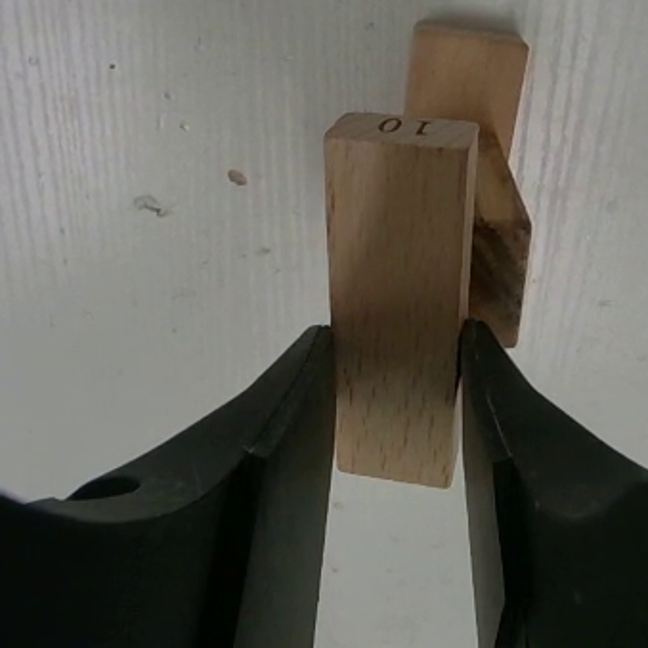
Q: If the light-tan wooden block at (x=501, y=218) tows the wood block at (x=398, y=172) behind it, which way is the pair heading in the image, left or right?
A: Right
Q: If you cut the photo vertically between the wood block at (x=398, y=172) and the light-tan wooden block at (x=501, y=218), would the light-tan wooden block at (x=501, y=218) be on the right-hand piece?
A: Yes
